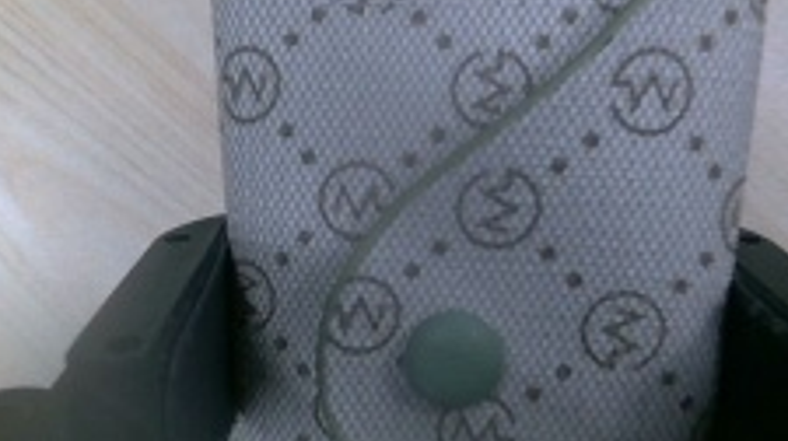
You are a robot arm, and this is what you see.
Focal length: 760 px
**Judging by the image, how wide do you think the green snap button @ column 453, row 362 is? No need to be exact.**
1 cm

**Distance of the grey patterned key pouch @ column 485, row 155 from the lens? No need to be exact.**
7 cm

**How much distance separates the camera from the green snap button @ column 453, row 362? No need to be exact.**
8 cm

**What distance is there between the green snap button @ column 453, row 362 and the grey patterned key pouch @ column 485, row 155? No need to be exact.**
2 cm

